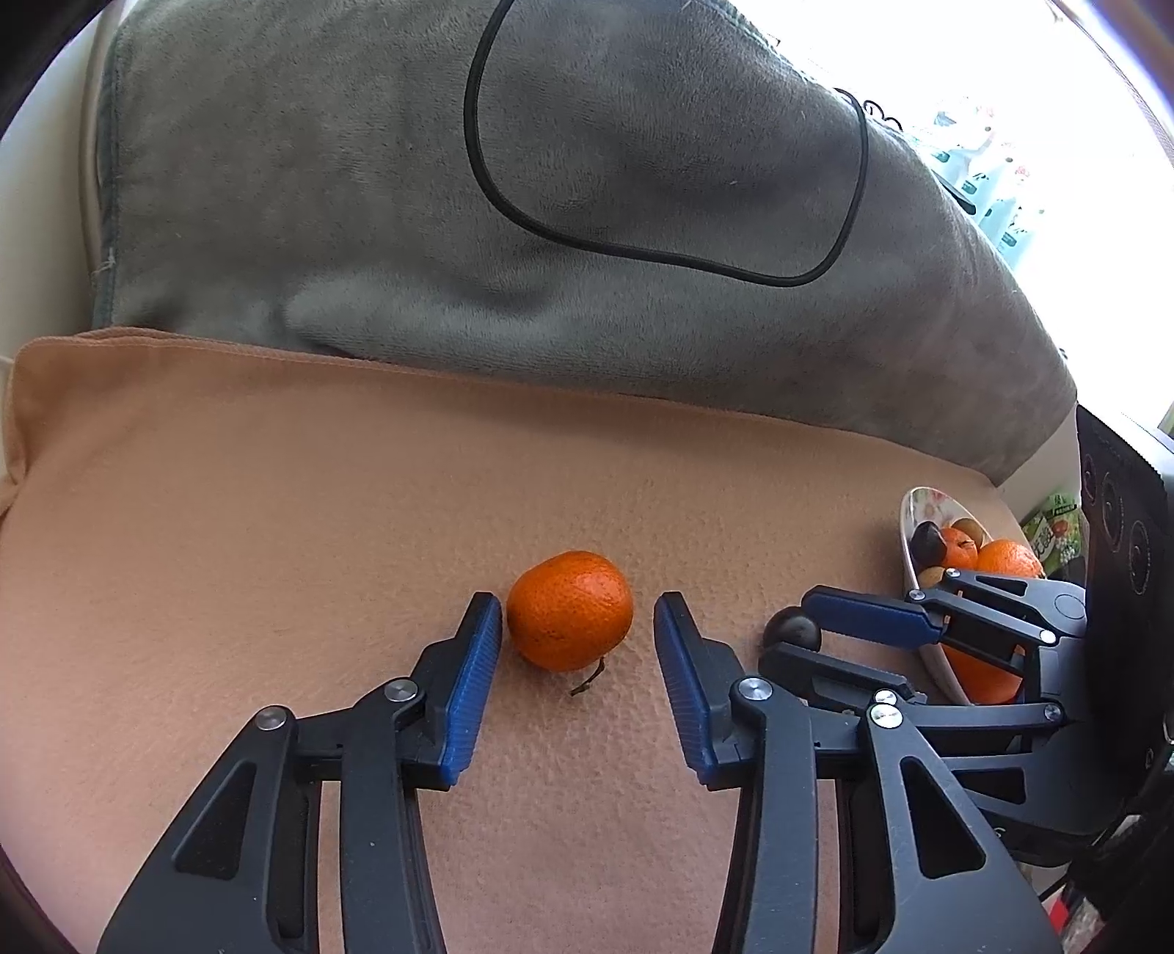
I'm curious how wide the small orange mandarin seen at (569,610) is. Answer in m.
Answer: Looks like 0.033 meters.
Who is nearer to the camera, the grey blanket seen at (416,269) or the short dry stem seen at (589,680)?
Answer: Looks like the short dry stem.
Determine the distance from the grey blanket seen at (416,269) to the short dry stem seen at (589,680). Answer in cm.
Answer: Best guess: 16.3 centimeters.
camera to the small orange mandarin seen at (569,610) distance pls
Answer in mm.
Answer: The depth is 114 millimeters.
